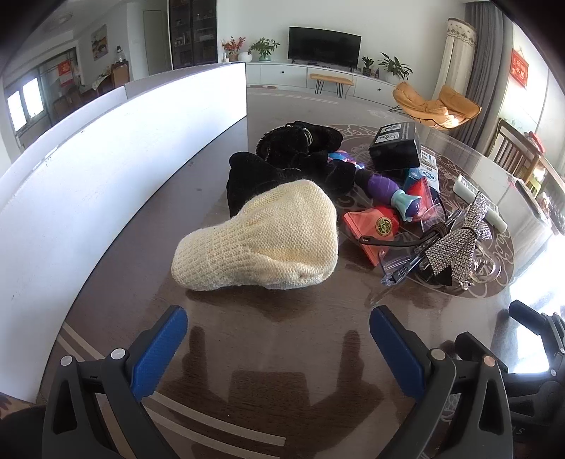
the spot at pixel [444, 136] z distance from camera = 40.2 centimetres
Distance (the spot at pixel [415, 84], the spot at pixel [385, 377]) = 315.1 centimetres
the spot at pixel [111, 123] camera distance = 11.0 centimetres
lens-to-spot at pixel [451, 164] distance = 29.0 centimetres
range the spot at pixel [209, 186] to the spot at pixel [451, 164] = 41.5 centimetres
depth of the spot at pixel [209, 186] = 20.2 centimetres
